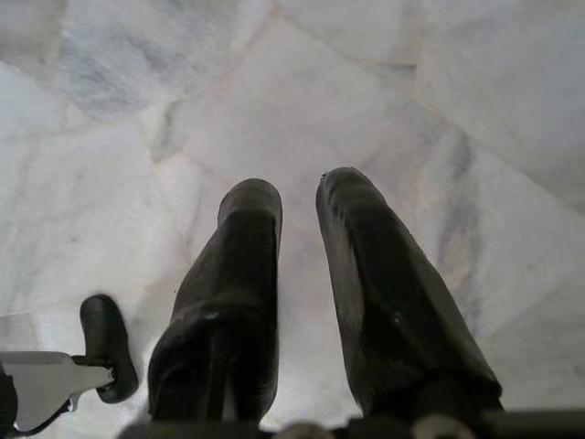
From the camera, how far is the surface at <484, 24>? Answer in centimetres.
approx. 66.4 centimeters
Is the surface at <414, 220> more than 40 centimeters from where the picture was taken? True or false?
true
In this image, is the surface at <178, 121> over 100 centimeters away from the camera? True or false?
false
